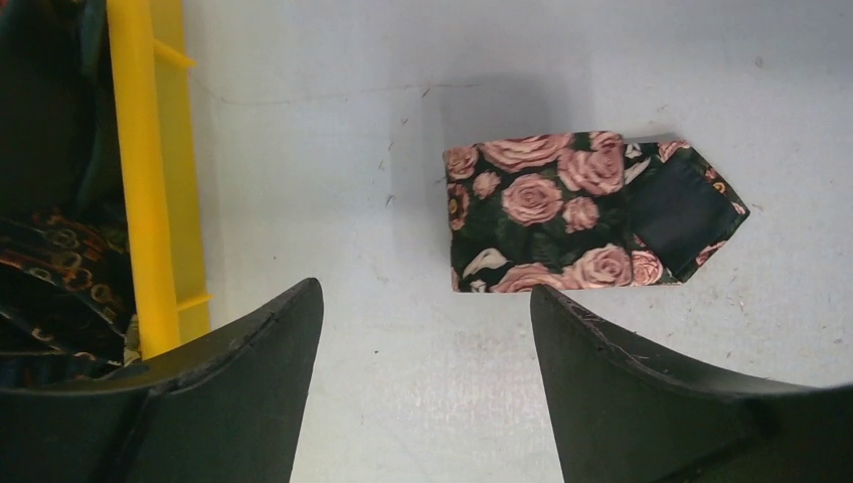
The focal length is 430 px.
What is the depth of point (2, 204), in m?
0.168
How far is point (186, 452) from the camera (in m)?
0.068
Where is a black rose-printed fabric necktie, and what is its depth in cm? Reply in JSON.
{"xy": [584, 210], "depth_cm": 17.7}
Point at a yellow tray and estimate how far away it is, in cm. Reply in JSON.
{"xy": [152, 64], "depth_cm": 18.4}
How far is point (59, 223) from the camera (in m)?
0.185
